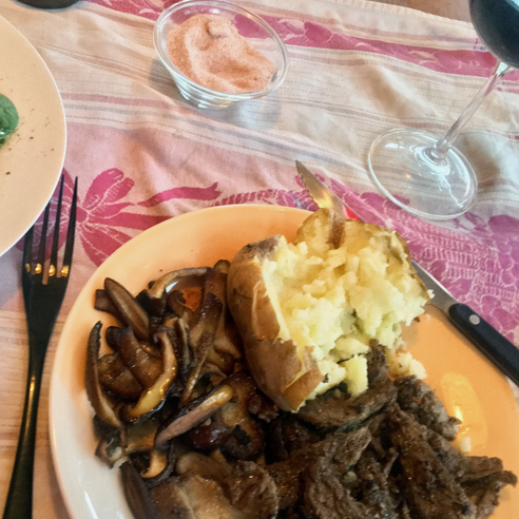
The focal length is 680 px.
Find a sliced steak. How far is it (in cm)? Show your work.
Pixel: (312, 455)
Edge pixels: (276, 485), (369, 431)
Span in the image = sqrt((369 - 276)^2 + (485 - 431)^2) = 108 px
Physical span ≈ 4.6 cm
Depth = focal length * physical span / span in the image = 680 * 4.6 / 108 = 29.0 cm
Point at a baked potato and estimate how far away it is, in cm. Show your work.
Pixel: (324, 305)
Edge pixels: (246, 356), (408, 254)
Span in the image = sqrt((408 - 246)^2 + (356 - 254)^2) = 191 px
Physical span ≈ 9.4 cm
Depth = focal length * physical span / span in the image = 680 * 9.4 / 191 = 33.5 cm
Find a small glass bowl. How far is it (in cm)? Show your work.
Pixel: (245, 30)
Edge pixels: (154, 31), (287, 68)
Span in the image = sqrt((287 - 154)^2 + (68 - 31)^2) = 138 px
Physical span ≈ 10.2 cm
Depth = focal length * physical span / span in the image = 680 * 10.2 / 138 = 50.3 cm
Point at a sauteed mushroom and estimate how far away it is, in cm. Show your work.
Pixel: (95, 383)
Edge pixels: (95, 324), (108, 424)
Span in the image = sqrt((108 - 95)^2 + (424 - 324)^2) = 101 px
Physical span ≈ 4.4 cm
Depth = focal length * physical span / span in the image = 680 * 4.4 / 101 = 29.6 cm
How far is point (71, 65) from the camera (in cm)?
46.1
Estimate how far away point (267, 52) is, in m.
0.497
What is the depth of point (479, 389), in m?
0.333
